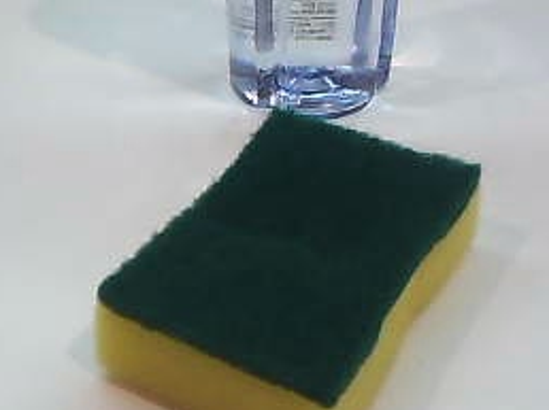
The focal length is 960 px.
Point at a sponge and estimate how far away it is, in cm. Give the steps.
Location: (264, 313)
Endpoints: (189, 207), (401, 338)
Size in the image = √((401 − 189)² + (338 − 207)²) = 249 px
True size ≈ 6.9 cm
Depth = focal length × true size / size in the image = 960 × 6.9 / 249 = 26.6 cm
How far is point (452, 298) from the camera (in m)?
0.281
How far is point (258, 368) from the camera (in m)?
0.231
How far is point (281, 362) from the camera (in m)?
0.232
